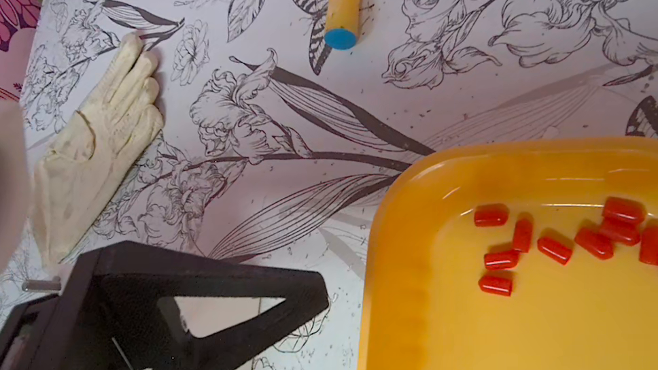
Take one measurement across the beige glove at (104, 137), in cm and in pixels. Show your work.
Real size ≈ 24.6 cm
Opposite edges: (35, 238), (156, 64)
Apparent size = √((156 − 35)² + (238 − 64)²) = 212 px
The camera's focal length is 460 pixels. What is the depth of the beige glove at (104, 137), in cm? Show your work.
Distance from the camera = focal length × real size / apparent size = 460 × 24.6 / 212 = 53.4 cm
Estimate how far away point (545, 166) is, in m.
0.231
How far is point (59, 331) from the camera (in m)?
0.136
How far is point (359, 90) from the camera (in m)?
0.353
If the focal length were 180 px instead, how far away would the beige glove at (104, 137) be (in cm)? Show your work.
Distance from the camera = focal length × real size / apparent size = 180 × 24.6 / 212 = 20.9 cm
